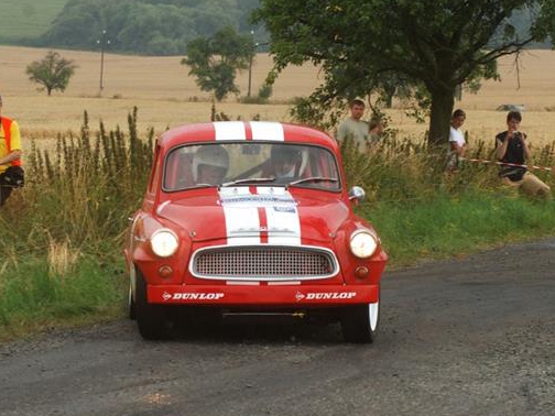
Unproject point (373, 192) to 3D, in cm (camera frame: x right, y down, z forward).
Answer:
(129, -21, 1670)

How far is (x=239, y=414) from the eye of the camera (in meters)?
6.59

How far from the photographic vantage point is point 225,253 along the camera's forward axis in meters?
8.61

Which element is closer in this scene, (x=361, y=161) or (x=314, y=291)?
(x=314, y=291)

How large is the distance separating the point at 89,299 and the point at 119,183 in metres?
4.07

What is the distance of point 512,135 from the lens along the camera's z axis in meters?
19.0

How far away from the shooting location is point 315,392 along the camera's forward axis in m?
7.15

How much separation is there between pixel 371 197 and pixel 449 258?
2.58 meters

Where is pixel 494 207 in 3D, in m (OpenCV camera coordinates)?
(2.99, -0.01, 17.16)

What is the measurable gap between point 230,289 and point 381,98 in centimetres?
1375

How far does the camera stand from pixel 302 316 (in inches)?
344

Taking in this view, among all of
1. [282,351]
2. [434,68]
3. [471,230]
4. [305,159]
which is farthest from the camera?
[434,68]

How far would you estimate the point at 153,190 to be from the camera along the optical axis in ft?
32.7

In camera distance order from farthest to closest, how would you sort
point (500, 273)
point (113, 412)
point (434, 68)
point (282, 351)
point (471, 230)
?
1. point (434, 68)
2. point (471, 230)
3. point (500, 273)
4. point (282, 351)
5. point (113, 412)

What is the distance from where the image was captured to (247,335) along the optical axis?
9184mm

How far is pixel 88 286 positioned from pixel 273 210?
7.22 feet

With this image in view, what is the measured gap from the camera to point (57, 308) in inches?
386

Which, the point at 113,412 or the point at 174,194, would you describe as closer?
the point at 113,412

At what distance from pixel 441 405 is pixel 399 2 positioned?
12072 millimetres

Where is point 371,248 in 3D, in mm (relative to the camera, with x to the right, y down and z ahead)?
(663, 283, 8773)

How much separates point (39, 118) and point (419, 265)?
51.7 metres

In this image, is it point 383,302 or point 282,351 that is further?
point 383,302

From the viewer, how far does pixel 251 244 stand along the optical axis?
28.0ft
